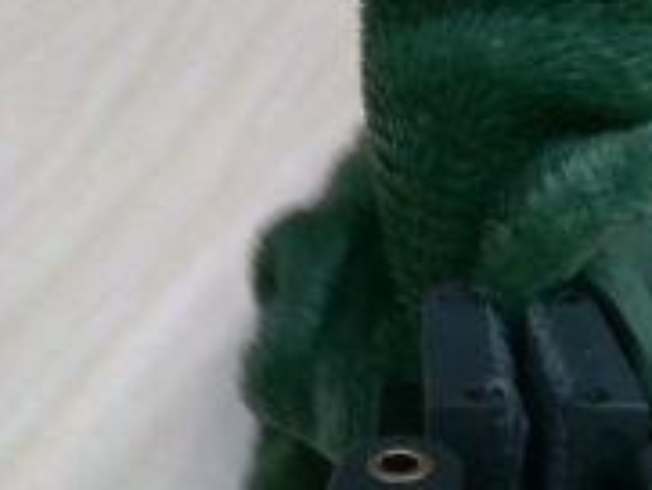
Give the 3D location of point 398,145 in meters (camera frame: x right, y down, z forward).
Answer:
(0.010, -0.013, 0.105)

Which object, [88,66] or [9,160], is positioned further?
[88,66]

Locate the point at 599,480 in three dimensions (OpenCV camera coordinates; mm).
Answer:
(27, 23, 72)

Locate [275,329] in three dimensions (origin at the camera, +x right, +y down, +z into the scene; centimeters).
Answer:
(-0.9, 1.6, 15.1)

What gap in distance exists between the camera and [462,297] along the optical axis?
9.7cm

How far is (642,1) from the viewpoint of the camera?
0.090 meters

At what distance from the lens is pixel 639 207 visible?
0.298 feet

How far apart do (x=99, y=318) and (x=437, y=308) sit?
16.3cm

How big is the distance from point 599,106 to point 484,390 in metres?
0.040

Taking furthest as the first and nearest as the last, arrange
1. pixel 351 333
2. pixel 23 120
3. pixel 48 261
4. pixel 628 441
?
pixel 23 120 → pixel 48 261 → pixel 351 333 → pixel 628 441

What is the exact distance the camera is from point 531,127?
9.7cm

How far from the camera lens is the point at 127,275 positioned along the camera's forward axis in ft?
0.806

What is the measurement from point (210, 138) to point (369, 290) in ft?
0.514

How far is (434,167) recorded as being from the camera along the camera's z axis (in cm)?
10.2

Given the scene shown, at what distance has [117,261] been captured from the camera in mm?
250

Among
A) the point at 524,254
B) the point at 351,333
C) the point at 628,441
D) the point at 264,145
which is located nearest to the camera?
the point at 628,441

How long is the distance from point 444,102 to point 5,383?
0.172 meters

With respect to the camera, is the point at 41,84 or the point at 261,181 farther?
the point at 41,84

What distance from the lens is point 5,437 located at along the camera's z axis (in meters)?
0.214

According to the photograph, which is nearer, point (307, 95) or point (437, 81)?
point (437, 81)

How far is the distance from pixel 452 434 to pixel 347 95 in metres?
0.225

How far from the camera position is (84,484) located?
0.203 metres

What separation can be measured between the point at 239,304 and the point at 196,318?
13 mm
